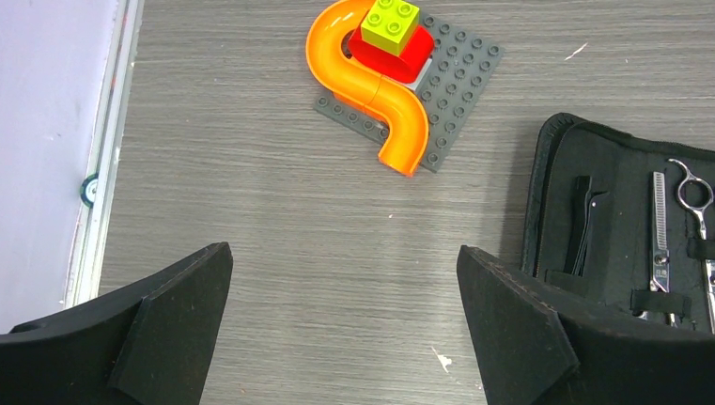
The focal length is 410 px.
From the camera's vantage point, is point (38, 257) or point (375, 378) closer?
point (375, 378)

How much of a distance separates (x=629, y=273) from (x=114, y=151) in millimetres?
477

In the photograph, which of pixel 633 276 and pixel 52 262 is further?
pixel 52 262

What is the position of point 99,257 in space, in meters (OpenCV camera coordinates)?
(-0.248, 0.052, 0.381)

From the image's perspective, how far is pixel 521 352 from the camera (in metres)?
0.095

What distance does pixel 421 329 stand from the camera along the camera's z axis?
1.113 feet

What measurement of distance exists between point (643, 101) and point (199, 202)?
15.93 inches

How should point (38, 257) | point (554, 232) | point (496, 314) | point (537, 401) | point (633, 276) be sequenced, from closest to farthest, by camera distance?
point (537, 401) < point (496, 314) < point (554, 232) < point (633, 276) < point (38, 257)

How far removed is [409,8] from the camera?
29.3 cm

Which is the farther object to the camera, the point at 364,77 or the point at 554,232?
the point at 364,77

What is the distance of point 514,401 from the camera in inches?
3.91

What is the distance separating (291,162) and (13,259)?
0.908ft

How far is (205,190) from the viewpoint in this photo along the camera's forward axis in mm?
379

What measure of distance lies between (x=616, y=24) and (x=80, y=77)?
534 mm

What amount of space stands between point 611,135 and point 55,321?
0.372 metres

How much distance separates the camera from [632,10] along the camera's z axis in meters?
0.364

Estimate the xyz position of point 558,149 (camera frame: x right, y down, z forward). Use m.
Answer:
(0.151, -0.040, 0.307)

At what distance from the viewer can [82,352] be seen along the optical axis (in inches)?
2.60

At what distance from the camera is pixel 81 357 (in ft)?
0.216

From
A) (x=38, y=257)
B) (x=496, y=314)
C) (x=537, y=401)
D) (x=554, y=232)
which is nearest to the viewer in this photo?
(x=537, y=401)

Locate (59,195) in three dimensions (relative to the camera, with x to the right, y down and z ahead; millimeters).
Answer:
(-312, -7, 416)

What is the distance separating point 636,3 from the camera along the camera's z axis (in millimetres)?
365

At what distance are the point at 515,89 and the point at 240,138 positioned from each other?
0.256m
